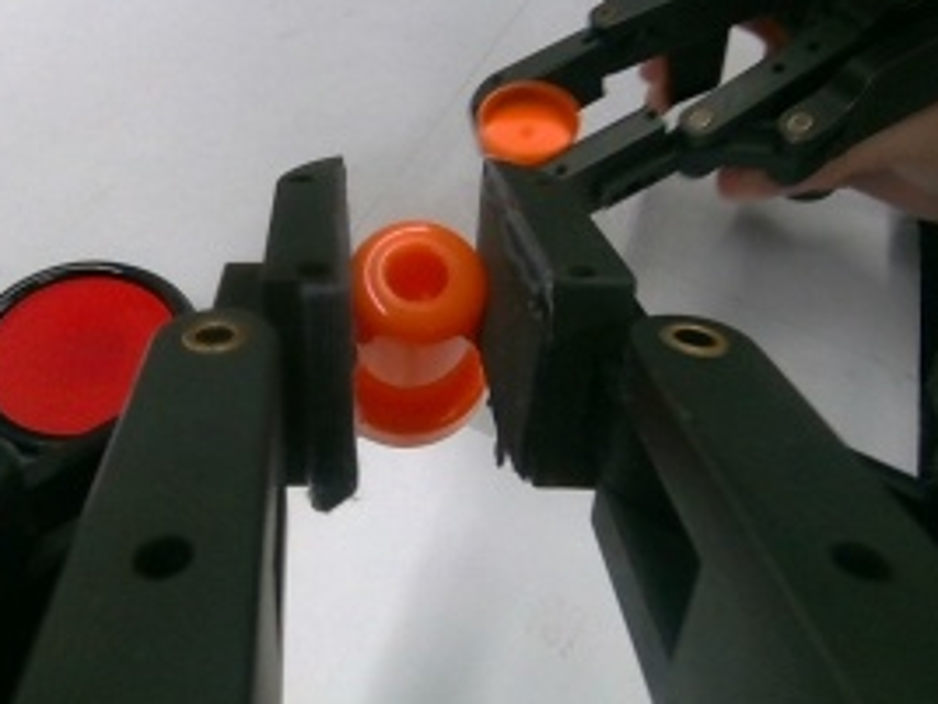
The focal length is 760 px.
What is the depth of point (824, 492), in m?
0.057
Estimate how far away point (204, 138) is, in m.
0.301
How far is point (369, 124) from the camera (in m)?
0.319
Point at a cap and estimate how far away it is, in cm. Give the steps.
Position in the image: (526, 120)
Endpoints: (477, 124), (579, 124)
Apparent size = 579 − 477 = 102 px
Actual size ≈ 2.7 cm
Distance = focal length × actual size ÷ apparent size = 760 × 2.7 ÷ 102 = 20.1 cm
